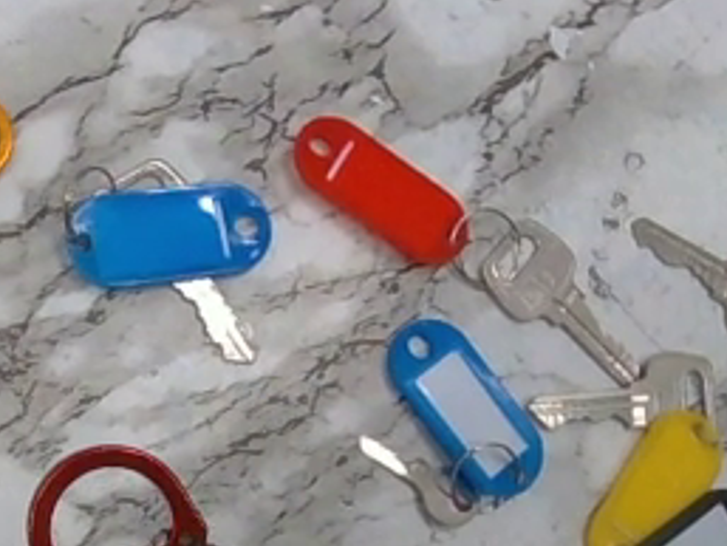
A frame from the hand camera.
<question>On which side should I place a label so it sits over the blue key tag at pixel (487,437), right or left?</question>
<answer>right</answer>
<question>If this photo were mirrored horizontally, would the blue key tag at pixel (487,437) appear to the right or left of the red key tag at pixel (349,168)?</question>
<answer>left</answer>
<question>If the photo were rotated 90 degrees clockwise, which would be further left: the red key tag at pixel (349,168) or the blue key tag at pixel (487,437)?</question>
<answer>the blue key tag</answer>
